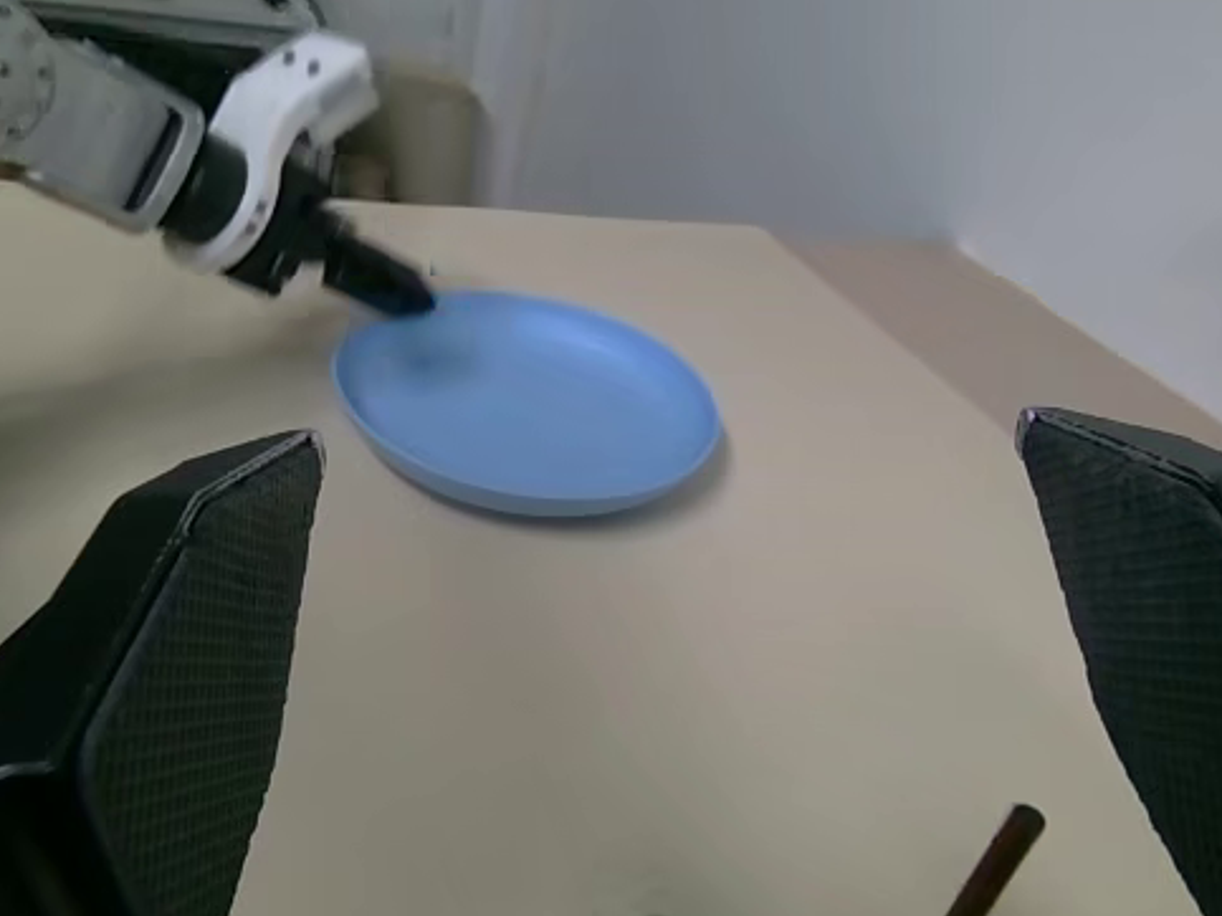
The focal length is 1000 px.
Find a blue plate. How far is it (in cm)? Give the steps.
Pixel: (517, 403)
Opposite edges: (334, 374), (716, 438)
Size in pixels = √((716 - 334)² + (438 - 374)²) = 387 px
Actual size ≈ 18.5 cm
Depth = focal length × actual size / size in pixels = 1000 × 18.5 / 387 = 47.8 cm
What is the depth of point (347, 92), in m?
0.456
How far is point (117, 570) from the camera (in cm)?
6.8
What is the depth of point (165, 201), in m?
0.407
